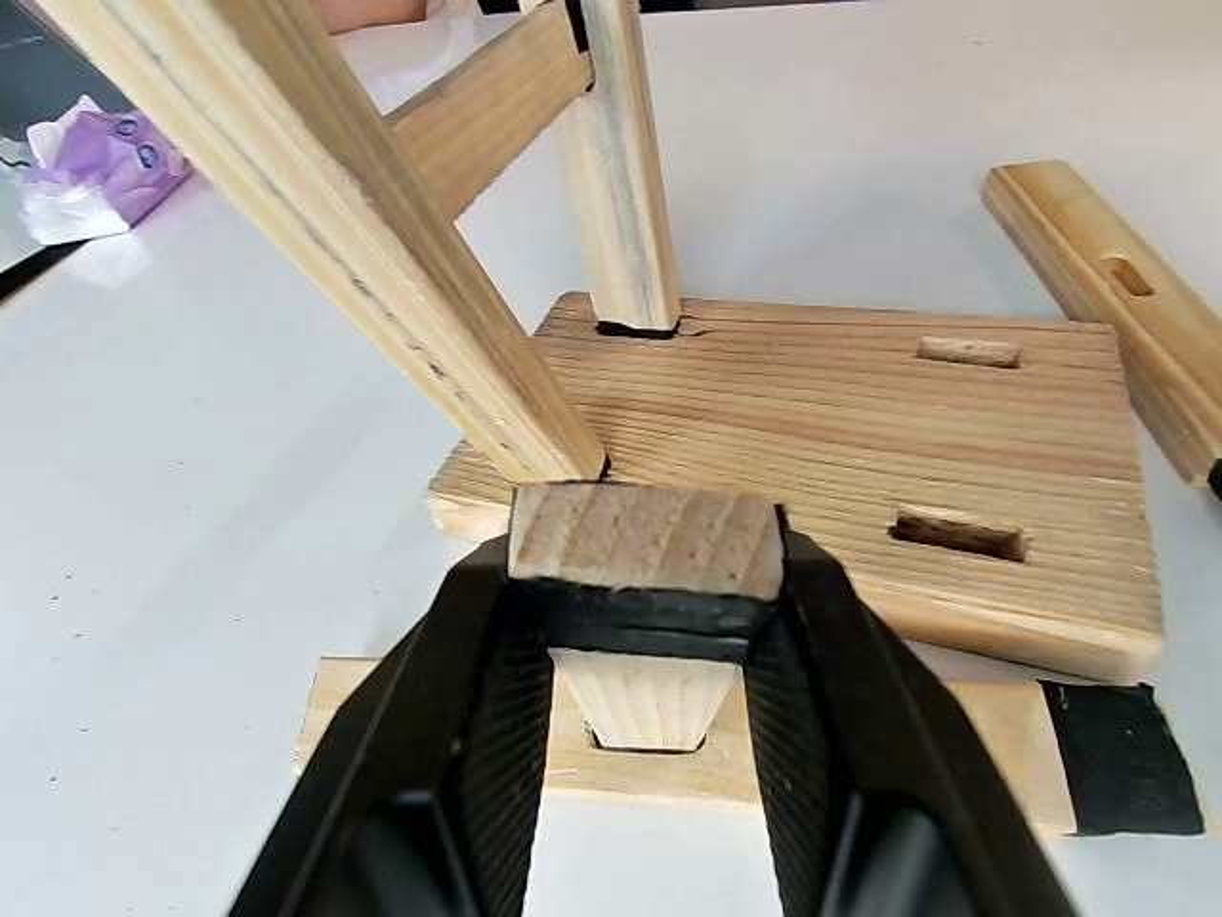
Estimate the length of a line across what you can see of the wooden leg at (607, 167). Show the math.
Physical size: about 3.6 cm
Opposite edges: (565, 173), (658, 160)
Size in pixels = sqrt((658 - 565)^2 + (173 - 160)^2) = 94 px
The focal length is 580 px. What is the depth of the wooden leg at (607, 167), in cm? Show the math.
Depth = focal length * physical size / size in pixels = 580 * 3.6 / 94 = 22.2 cm
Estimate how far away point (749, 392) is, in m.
0.224
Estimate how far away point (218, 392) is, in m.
0.319
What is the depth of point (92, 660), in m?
0.222
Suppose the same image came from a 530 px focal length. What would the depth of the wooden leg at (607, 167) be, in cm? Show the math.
Depth = focal length * physical size / size in pixels = 530 * 3.6 / 94 = 20.3 cm
